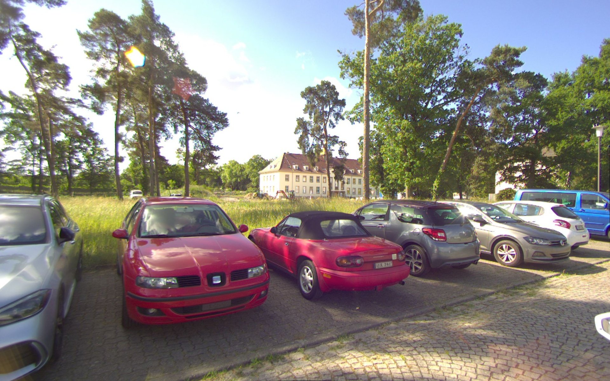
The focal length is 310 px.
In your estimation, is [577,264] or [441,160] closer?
[577,264]

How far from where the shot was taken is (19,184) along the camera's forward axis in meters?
79.7

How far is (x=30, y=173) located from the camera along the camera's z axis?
3112 inches

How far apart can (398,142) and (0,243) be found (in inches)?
1761

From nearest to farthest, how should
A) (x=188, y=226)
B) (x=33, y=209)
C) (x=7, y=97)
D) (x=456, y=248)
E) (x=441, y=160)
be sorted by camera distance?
(x=33, y=209) → (x=188, y=226) → (x=456, y=248) → (x=441, y=160) → (x=7, y=97)

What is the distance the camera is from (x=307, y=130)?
55.8 m

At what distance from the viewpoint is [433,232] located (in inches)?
239

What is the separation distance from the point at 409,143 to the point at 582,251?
117 ft

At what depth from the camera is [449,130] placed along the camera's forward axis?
4575cm

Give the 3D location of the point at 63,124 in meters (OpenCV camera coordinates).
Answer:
(-35.48, -9.55, 45.55)

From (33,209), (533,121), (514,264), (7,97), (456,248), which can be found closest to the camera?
(33,209)

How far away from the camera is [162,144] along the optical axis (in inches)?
1939

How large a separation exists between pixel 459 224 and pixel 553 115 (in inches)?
2161

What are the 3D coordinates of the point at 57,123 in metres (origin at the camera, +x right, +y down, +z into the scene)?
(-36.01, -9.56, 45.07)

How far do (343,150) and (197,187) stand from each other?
1310 inches

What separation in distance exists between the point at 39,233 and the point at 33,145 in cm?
9623

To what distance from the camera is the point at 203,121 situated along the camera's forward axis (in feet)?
157

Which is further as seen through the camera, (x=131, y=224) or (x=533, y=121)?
(x=533, y=121)

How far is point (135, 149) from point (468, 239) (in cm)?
5525

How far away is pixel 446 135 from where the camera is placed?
4572 centimetres

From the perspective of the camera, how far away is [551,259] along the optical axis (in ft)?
25.9

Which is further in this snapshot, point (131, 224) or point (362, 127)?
point (362, 127)

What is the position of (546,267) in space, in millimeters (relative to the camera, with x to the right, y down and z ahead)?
(5357, 1616, 7011)
